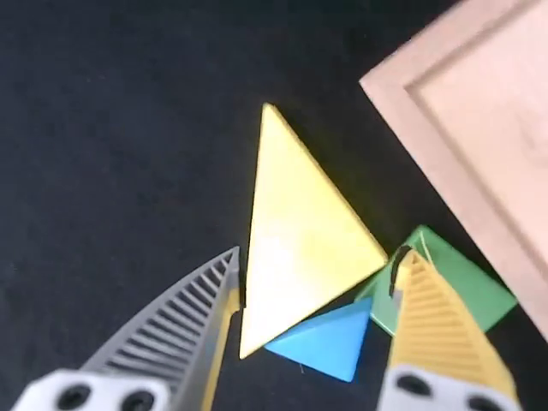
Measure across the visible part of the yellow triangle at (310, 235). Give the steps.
Physical size ~ 4.3 cm
Endpoints: (250, 230), (377, 242)
Size in pixels = sqrt((377 - 250)**2 + (242 - 230)**2) = 128 px
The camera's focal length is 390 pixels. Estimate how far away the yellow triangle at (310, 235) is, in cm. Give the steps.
Depth = focal length * physical size / size in pixels = 390 * 4.3 / 128 = 13.1 cm
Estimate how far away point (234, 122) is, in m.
0.146
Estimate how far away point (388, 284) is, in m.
0.133
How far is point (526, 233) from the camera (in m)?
0.118
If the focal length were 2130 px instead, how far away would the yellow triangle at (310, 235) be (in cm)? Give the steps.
Depth = focal length * physical size / size in pixels = 2130 * 4.3 / 128 = 71.6 cm
